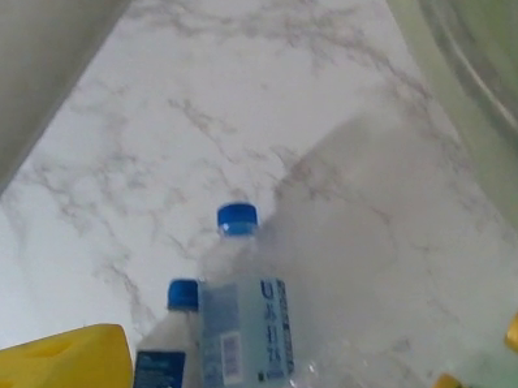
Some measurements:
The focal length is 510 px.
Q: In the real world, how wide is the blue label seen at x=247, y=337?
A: roughly 6.3 centimeters
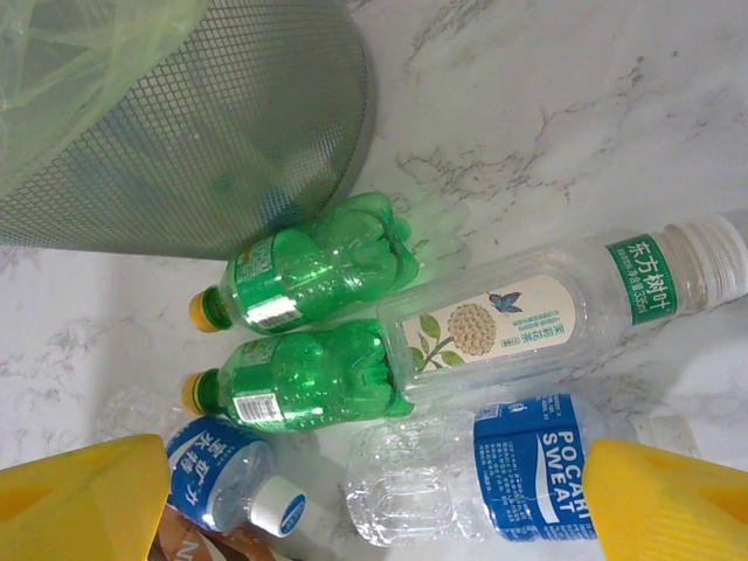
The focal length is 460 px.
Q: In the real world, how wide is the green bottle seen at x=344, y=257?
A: roughly 5.8 centimeters
